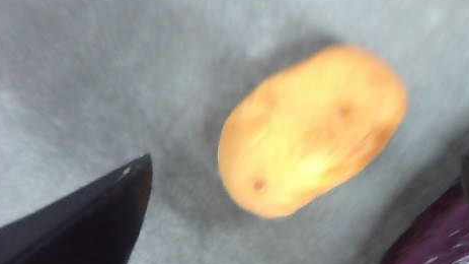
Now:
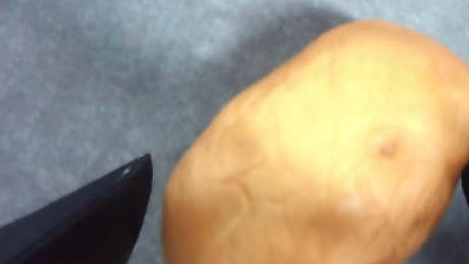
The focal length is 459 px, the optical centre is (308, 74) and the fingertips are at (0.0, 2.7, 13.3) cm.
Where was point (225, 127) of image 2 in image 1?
[261, 92]
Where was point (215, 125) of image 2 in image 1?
[255, 92]
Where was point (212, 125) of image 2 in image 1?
[254, 91]
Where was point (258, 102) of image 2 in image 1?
[280, 81]
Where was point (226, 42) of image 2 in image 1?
[267, 48]
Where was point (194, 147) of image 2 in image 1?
[243, 101]
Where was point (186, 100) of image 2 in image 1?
[239, 79]
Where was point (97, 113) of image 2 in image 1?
[186, 80]
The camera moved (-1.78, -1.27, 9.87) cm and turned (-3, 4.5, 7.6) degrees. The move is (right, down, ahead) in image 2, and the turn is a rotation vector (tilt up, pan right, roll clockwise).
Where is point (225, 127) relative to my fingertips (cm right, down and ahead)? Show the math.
In image 1: (261, 92)
Lens distortion: small
Corrected for the turn = (261, 92) rotated by (3, -4.5, -7.6) degrees = (226, 77)
Parallax in y = 77 - 127 = -50 px
Pixels from centre = 77 - 74 = 3 px
Depth = (focal length * move down - pixels from centre * move ahead) / parallax = (459 * (-1.27) - 3 * 9.87) / (-50) = (-582.93 - 29.61) / (-50) = -612.54 / (-50) = 12.3 cm
Right of the camera = (x - centre x) * depth / focal length = (225 - 308) * 12.3 / 459 = -2.2 cm
Down from the camera = (y - centre y) * depth / focal length = (127 - 74) * 12.3 / 459 = 1.4 cm
Offset = (right, down, depth) - fingertips = (-2.2, 1.4, 12.3) - (0.0, 2.7, 13.3) = (-2.2, -1.3, -1.0) cm
Between the fingers? maybe
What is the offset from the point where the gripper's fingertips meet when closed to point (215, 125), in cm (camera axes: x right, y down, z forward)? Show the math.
In image 1: (255, 92)
Lens distortion: small
Corrected for the turn = (255, 92) rotated by (3, -4.5, -7.6) degrees = (220, 77)
Parallax in y = 77 - 125 = -48 px
Pixels from centre = 77 - 74 = 3 px
Depth = (focal length * move down - pixels from centre * move ahead) / parallax = (459 * (-1.27) - 3 * 9.87) / (-48) = (-582.93 - 29.61) / (-48) = -612.54 / (-48) = 12.8 cm
Right of the camera = (x - centre x) * depth / focal length = (215 - 308) * 12.8 / 459 = -2.6 cm
Down from the camera = (y - centre y) * depth / focal length = (125 - 74) * 12.8 / 459 = 1.4 cm
Offset = (right, down, depth) - fingertips = (-2.6, 1.4, 12.8) - (0.0, 2.7, 13.3) = (-2.6, -1.3, -0.5) cm
Between the fingers? maybe
